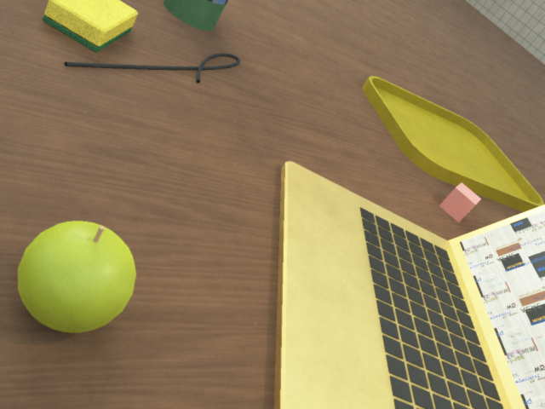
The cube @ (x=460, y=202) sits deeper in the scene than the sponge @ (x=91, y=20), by 0.16 metres.
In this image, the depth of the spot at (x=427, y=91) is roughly 1.15 metres.
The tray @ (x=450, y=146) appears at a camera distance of 0.93 metres.
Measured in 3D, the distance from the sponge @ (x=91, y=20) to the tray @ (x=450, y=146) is 0.62 metres.
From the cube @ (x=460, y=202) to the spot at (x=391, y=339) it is 0.33 metres.
